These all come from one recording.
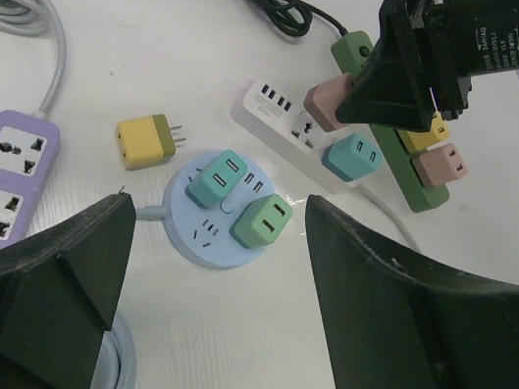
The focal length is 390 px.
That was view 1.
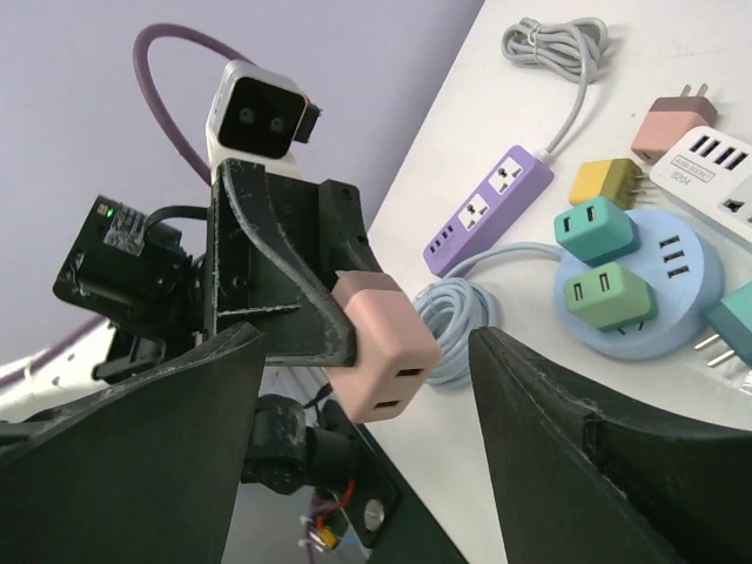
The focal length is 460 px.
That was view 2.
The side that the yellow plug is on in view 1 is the left.
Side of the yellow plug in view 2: right.
